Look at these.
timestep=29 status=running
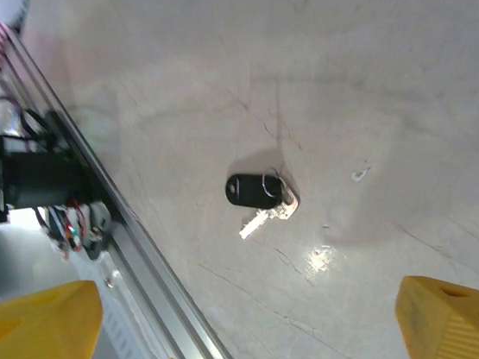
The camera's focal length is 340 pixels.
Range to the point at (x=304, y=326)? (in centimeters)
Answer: 20.8 cm.
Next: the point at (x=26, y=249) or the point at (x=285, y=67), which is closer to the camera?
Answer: The point at (x=285, y=67).
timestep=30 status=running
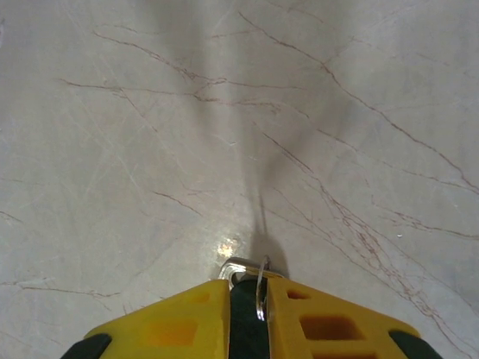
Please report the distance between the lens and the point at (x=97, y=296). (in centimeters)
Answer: 13.4 cm.
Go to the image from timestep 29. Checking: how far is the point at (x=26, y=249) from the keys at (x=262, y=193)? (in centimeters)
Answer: 44.6 cm.
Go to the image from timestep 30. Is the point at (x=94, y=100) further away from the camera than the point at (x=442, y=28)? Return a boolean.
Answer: True
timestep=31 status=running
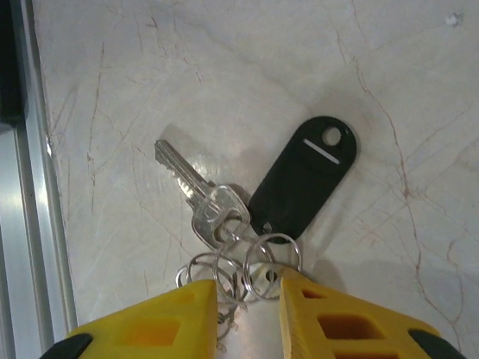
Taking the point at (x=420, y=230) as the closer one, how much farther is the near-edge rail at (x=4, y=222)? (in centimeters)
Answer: 7.8 cm.
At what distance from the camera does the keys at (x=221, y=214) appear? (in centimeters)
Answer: 12.9 cm.
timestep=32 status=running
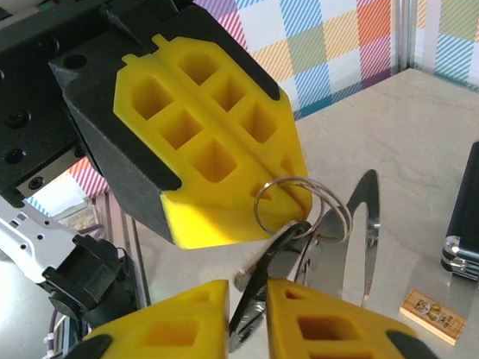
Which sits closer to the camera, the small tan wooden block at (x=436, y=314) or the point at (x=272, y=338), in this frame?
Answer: The point at (x=272, y=338).
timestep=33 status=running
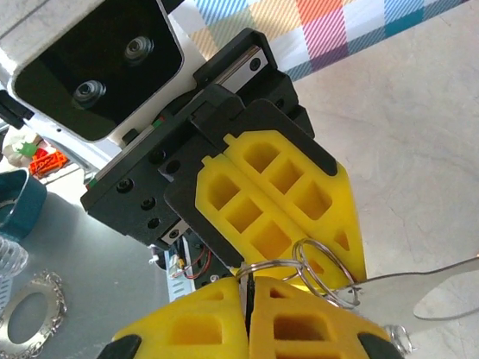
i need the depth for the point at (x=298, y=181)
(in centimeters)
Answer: 11.5 cm.
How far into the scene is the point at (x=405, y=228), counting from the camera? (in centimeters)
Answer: 47.0 cm.
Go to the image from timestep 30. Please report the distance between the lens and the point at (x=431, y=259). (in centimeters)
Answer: 8.8 cm.
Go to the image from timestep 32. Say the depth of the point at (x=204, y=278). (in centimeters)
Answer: 50.8 cm.
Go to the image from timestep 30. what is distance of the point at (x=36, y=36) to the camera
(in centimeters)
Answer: 11.7 cm.
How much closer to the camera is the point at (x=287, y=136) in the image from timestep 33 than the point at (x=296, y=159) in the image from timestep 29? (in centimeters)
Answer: 8.5 cm.
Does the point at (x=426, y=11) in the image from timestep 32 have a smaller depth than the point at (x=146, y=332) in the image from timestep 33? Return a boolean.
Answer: False
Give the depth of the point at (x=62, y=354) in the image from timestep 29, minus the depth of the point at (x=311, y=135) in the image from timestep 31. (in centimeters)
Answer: -3.7 cm.
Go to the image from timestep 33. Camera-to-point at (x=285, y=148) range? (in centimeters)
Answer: 11.9 cm.
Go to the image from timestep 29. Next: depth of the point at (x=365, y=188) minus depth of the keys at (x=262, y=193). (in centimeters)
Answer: -3.8 cm.
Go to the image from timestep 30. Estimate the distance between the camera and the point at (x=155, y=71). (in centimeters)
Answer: 10.4 cm.
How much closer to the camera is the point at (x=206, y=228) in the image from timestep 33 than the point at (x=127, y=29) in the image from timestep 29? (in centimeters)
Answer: 19.9 cm.
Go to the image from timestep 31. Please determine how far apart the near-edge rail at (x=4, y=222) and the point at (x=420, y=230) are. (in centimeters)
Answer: 19.7 cm.
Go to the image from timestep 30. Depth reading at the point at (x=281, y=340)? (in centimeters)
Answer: 6.4 cm.
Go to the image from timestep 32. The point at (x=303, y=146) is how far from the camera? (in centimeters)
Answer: 68.0 cm.
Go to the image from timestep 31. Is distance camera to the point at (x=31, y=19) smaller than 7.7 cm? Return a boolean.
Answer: False
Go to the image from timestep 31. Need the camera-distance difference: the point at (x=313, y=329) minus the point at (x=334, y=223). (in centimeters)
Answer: -4.8 cm.
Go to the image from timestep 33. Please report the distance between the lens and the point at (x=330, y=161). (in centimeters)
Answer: 11.5 cm.
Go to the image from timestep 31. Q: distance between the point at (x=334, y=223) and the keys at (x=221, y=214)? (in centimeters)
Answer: 4.2 cm.
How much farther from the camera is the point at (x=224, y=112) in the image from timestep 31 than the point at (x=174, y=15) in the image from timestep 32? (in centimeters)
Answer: 3.1 cm.
